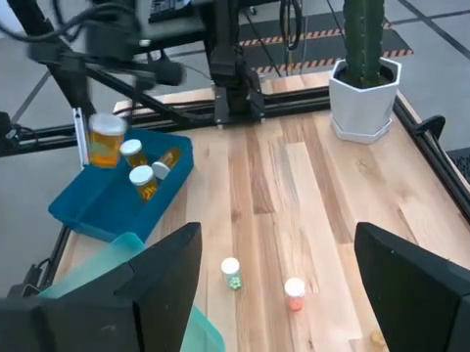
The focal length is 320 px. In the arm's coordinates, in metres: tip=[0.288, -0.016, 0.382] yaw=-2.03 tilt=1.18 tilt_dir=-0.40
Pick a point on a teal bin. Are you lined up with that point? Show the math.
Teal bin: at (197, 337)
Where the gripper would land, going straight down: below the picture
Offset right in the picture ≈ -0.132 m
Offset up in the picture ≈ 0.105 m
Picture right, in the arm's axes = (cos(yaw), sin(yaw)) = (cos(-2.03), sin(-2.03)) = (-0.443, -0.896)
Picture up, in the arm's axes = (-sin(yaw), cos(yaw)) = (0.896, -0.443)
Move = offset right × picture right + offset up × picture up = -0.132 × (-0.443, -0.896) + 0.105 × (0.896, -0.443) = (0.153, 0.072) m
Target = tip + move = (0.288, -0.016) + (0.153, 0.072) = (0.441, 0.056) m
Length of the move = √(0.153² + 0.072²) = 0.169 m
Lined up (within 0.02 m)? 0.169 ≥ 0.02, so no
